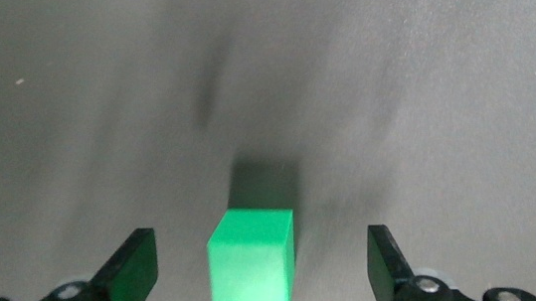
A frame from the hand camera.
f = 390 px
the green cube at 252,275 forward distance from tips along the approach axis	0.6 cm
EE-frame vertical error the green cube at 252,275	Down by 1.3 cm
